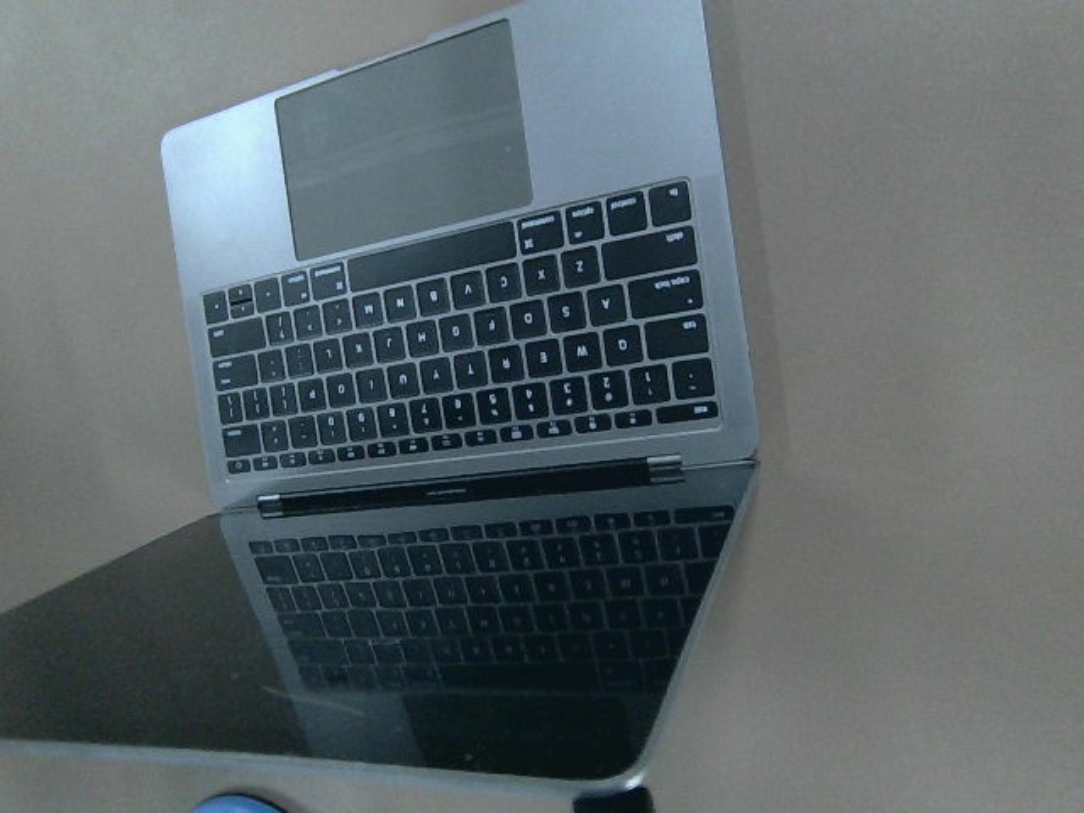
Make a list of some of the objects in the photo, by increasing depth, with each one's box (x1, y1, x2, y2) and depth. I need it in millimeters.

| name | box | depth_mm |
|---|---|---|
| black plastic part | [257, 459, 650, 517] | 353 |
| black plastic part | [347, 222, 517, 293] | 367 |
| silver laptop | [163, 0, 757, 517] | 368 |

